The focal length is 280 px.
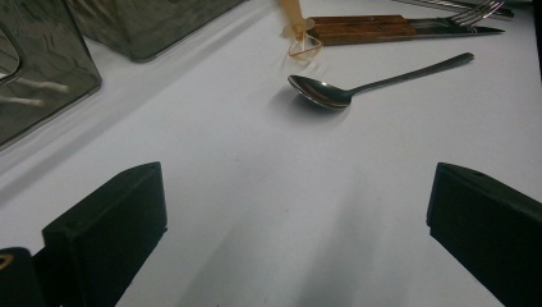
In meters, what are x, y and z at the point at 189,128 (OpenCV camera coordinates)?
(-0.049, -0.015, 0.167)

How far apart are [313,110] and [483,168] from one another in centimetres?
11.0

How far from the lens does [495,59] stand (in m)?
0.245

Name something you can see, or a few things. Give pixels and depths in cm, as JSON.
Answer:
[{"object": "spoon", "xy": [327, 94], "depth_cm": 17.8}]

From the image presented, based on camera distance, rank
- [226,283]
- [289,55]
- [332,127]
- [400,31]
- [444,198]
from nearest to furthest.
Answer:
[444,198] < [226,283] < [332,127] < [289,55] < [400,31]

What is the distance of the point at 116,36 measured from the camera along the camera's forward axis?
190 millimetres

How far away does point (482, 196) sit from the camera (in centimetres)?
6.6

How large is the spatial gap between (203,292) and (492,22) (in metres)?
0.368

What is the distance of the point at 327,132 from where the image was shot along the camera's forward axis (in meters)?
0.175

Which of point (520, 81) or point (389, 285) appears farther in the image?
point (520, 81)

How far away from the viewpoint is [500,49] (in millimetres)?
258

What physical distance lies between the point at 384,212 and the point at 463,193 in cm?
7.7

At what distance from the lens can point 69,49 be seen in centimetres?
15.3

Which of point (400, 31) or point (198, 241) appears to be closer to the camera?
point (198, 241)

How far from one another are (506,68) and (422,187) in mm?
172

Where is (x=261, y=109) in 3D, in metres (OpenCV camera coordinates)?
(-0.006, -0.029, 0.181)

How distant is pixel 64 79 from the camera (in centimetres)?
15.7

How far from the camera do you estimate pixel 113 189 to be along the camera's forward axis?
71 millimetres
